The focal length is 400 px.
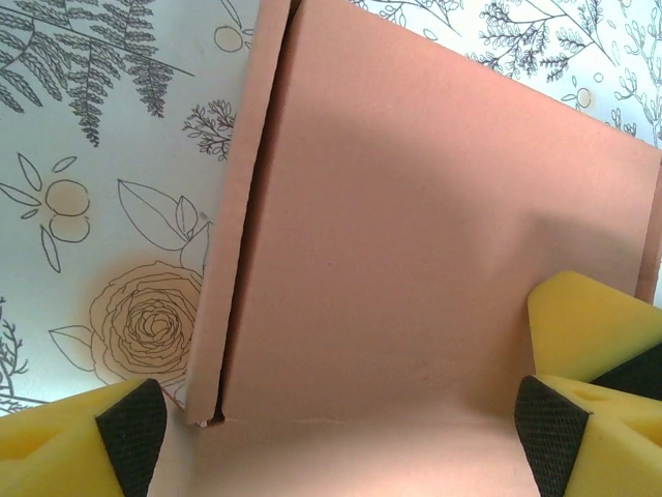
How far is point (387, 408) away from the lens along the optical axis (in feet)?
0.363

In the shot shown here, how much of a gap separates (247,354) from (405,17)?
13.0cm

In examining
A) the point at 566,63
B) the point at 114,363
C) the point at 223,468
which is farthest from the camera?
the point at 566,63

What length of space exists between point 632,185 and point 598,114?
7.0 cm

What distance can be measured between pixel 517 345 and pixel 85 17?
0.518 feet

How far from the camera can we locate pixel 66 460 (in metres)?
0.064

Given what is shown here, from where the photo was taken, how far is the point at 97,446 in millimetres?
71

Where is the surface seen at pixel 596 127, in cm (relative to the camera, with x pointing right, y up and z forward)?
(8.6, 4.0, 13.1)

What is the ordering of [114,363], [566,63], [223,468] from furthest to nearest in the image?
1. [566,63]
2. [114,363]
3. [223,468]

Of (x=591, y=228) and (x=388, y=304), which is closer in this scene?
(x=388, y=304)

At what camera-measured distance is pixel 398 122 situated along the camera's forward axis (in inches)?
4.09

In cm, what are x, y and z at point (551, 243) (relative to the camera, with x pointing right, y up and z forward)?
(6.9, 0.2, 12.7)

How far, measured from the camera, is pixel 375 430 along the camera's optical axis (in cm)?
11.1

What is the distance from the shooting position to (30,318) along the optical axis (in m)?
0.110

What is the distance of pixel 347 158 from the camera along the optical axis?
0.099 m

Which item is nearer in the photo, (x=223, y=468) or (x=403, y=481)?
(x=223, y=468)

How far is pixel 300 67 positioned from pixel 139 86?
0.054 metres

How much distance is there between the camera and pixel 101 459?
7.3 centimetres

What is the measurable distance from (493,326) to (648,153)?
0.086 m

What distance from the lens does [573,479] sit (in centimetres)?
7.5

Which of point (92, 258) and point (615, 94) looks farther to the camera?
point (615, 94)

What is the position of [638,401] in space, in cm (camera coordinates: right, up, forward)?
(5.7, -2.9, 7.5)

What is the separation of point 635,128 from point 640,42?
0.041 metres
